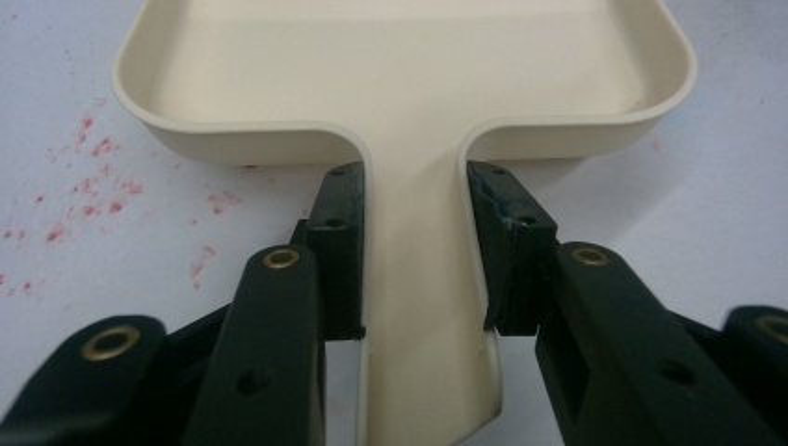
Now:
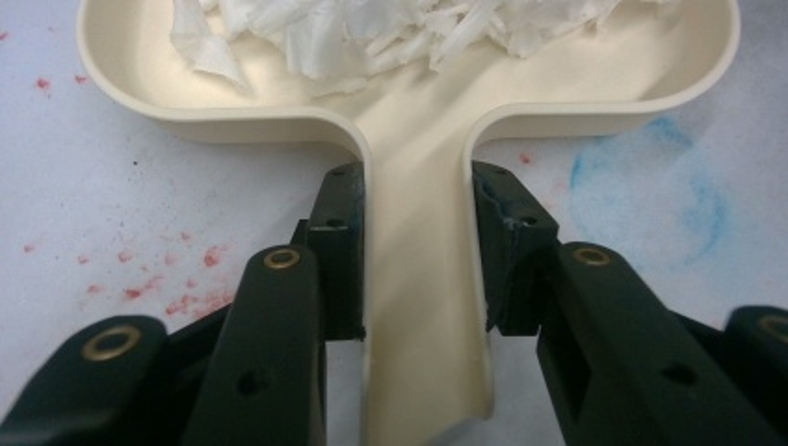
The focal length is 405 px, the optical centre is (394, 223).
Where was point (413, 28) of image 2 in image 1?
out of view
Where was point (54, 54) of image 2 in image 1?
out of view
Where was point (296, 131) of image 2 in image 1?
moved
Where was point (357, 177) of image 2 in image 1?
on the gripper
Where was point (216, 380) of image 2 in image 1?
on the gripper
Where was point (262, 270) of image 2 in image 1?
on the gripper
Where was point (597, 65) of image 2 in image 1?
out of view
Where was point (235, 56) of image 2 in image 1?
out of view
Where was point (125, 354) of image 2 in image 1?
on the gripper
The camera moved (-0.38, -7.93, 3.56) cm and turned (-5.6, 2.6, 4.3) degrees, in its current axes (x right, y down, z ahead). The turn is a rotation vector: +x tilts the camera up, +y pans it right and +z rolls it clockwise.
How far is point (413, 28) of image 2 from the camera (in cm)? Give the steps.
Same point in image 1: out of view, so can't triangulate
Depth by eye ≈ 11.6 cm
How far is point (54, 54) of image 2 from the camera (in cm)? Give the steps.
Same point in image 1: out of view, so can't triangulate
Depth by eye ≈ 13.2 cm
